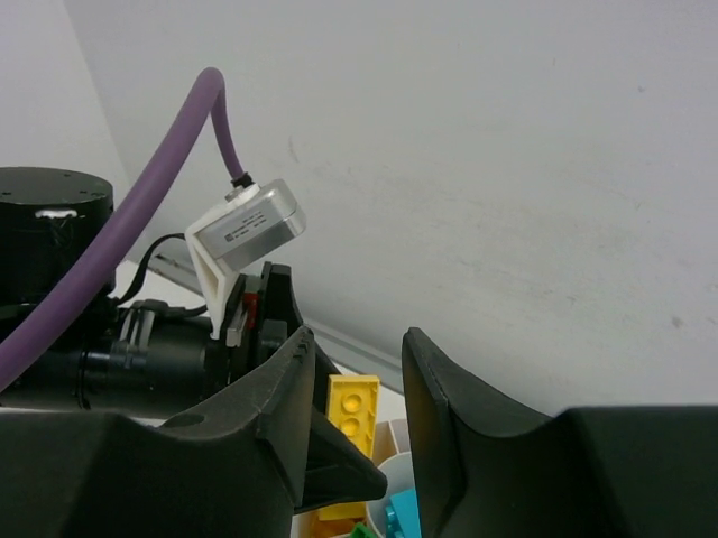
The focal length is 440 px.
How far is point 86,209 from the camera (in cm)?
17.9

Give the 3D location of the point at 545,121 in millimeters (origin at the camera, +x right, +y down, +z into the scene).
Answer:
(135, -113, 328)

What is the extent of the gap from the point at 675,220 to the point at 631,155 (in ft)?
0.187

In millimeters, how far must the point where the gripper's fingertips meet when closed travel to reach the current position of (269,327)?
74

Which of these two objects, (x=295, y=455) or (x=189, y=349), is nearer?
(x=295, y=455)

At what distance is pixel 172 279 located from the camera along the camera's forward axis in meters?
0.664

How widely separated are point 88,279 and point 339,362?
432mm

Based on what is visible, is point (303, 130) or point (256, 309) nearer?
point (256, 309)

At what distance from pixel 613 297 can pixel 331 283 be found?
31.5 cm

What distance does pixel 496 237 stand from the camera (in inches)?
15.65

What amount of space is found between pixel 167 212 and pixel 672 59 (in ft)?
2.172

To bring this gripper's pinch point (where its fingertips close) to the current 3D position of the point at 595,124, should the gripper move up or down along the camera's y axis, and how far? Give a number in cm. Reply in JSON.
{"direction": "up", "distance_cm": 12.8}

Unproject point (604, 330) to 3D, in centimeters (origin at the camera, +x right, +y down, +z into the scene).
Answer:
(20.9, 5.1, 38.3)

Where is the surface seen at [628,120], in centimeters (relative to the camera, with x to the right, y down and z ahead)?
(18.0, -10.3, 29.8)

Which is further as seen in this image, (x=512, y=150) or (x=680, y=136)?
(x=512, y=150)

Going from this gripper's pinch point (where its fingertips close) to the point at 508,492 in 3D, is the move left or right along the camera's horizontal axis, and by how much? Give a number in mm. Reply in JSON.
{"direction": "right", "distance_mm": 19}

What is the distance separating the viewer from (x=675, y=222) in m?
0.311

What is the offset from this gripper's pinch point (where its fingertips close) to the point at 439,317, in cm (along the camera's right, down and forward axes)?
(8.4, 2.7, 33.6)

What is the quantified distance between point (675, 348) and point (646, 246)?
0.309ft

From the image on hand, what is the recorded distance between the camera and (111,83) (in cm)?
61.6

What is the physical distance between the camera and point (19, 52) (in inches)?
21.98

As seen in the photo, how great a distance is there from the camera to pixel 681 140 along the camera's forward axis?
0.941 ft

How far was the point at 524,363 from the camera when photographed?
1.473 ft

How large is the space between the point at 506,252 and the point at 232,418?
14.16 inches

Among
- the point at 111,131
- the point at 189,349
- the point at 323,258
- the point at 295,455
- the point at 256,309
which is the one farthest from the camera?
the point at 111,131

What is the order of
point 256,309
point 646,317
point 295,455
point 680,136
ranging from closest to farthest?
point 295,455
point 256,309
point 680,136
point 646,317

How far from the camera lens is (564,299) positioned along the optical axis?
15.35 inches
